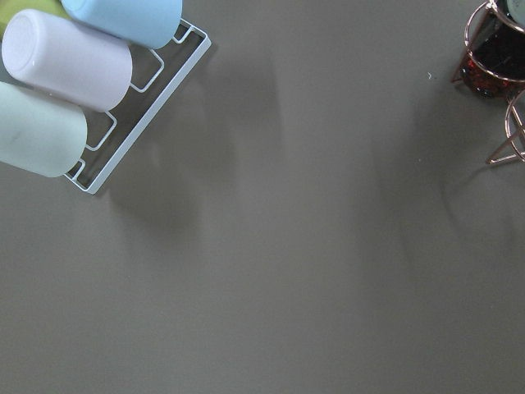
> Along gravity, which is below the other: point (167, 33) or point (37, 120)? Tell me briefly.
It's point (167, 33).
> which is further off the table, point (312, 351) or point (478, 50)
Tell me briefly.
Point (478, 50) is higher.
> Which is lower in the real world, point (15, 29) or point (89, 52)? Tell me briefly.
It's point (89, 52).
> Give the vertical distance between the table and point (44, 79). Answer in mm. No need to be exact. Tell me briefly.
It's 138 mm up.
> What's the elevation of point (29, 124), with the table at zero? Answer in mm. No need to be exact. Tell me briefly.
It's 134 mm up.
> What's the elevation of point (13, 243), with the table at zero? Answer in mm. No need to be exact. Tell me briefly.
Its height is 0 mm.
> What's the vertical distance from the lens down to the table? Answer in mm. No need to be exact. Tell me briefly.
It's 376 mm up.
